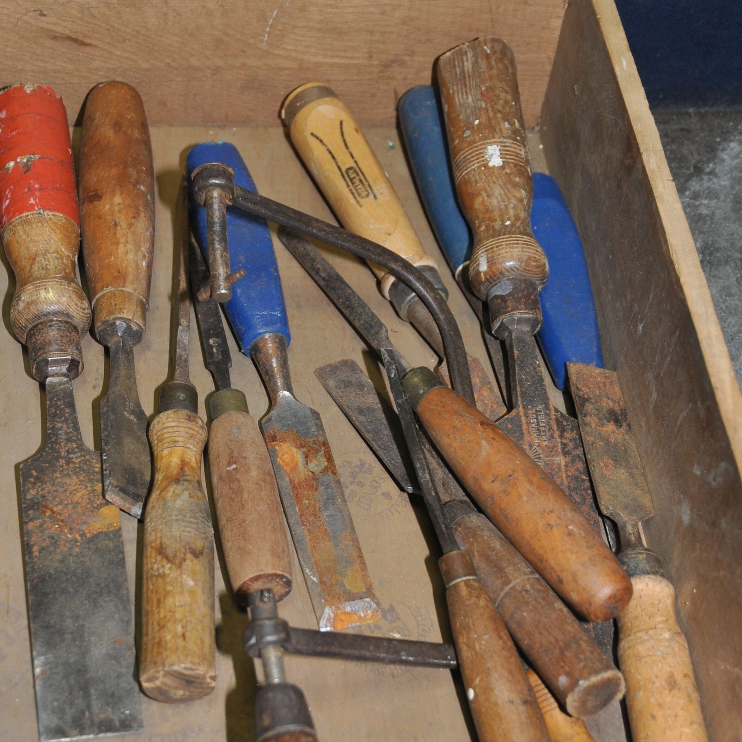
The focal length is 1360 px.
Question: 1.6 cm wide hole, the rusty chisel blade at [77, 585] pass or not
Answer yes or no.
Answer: no

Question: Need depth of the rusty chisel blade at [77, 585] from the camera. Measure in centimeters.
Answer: Around 54.4 cm.

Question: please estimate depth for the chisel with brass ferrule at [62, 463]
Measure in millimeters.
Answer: About 576 mm.

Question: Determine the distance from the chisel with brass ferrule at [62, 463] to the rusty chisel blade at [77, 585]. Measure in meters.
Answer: About 0.061 m apart.

